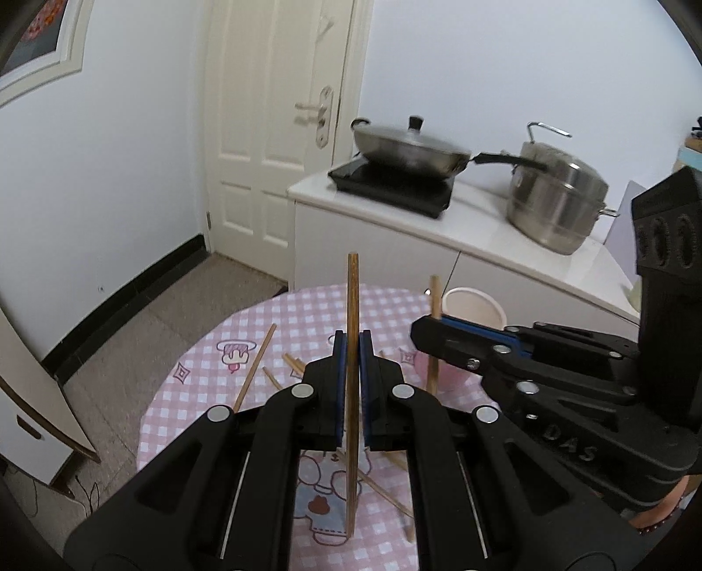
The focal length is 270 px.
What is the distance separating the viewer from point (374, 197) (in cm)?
59.3

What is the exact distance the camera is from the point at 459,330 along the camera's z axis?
11.4cm

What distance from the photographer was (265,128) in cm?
105.8

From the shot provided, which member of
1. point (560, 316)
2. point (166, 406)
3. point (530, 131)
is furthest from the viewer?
point (530, 131)

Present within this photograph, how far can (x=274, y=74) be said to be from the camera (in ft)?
2.94

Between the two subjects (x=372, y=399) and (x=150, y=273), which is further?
(x=150, y=273)

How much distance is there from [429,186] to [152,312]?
4.699ft

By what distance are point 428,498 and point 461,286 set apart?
552 mm

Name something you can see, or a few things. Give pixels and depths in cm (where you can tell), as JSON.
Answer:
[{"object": "darker brown wooden chopstick", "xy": [352, 308]}, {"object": "cup", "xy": [474, 308], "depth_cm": 31.4}]

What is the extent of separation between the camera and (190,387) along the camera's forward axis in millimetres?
262

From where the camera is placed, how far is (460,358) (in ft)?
0.34

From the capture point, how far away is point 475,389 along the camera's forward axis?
0.31 metres

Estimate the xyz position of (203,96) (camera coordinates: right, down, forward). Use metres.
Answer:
(-0.797, -0.929, 1.056)

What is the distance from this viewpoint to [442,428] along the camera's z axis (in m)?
0.06

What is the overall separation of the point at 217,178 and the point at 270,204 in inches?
15.44

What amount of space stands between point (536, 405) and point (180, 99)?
65.70 inches

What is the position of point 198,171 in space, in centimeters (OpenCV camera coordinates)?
(-90.5, -58.4, 132.0)

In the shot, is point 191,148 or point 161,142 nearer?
point 161,142
